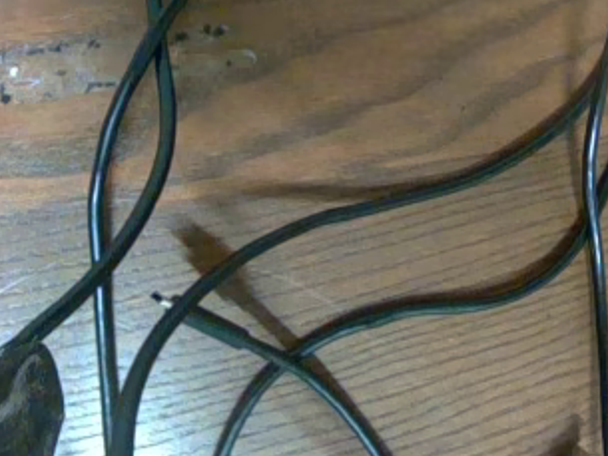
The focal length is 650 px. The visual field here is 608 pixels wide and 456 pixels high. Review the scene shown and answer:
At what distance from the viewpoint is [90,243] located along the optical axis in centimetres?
20.9

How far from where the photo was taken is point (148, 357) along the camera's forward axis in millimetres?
212

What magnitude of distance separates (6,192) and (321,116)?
0.325 ft

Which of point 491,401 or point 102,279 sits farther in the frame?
point 491,401

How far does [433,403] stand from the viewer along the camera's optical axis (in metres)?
0.232

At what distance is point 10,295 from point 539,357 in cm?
18.0

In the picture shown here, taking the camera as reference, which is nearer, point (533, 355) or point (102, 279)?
point (102, 279)

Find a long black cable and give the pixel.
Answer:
[597, 160]

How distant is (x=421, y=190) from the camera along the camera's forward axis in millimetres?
222

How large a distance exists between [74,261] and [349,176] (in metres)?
0.091

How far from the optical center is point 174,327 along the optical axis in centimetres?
21.6

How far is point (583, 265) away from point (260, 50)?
142 mm

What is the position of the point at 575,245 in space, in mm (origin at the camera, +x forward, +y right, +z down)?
(233, 101, 7)

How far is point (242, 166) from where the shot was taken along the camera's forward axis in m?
0.213

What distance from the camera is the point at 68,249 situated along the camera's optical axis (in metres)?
0.209

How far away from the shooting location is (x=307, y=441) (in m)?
0.227

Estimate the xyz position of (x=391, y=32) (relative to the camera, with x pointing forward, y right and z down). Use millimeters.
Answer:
(216, 30, -67)

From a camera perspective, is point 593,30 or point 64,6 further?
point 593,30
